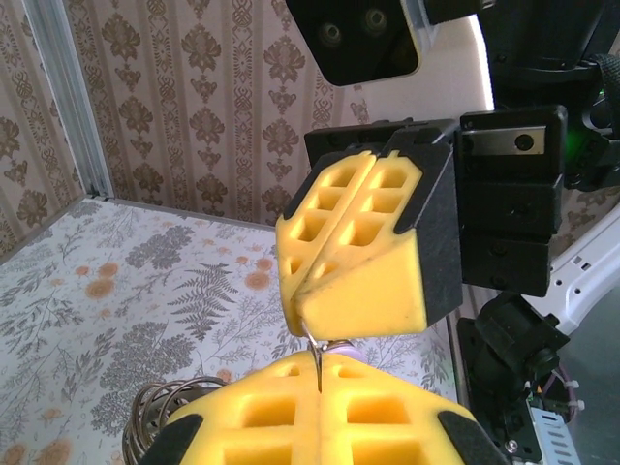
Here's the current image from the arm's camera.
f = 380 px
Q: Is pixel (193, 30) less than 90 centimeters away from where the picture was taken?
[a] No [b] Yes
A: b
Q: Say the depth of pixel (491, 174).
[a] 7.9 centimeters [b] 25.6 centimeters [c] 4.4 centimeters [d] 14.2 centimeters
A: d
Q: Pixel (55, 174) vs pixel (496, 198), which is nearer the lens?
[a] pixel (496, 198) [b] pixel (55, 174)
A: a
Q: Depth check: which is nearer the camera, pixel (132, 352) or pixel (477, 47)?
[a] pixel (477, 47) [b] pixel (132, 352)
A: a
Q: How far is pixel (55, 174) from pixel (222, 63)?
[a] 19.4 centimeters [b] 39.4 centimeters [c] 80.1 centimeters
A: b
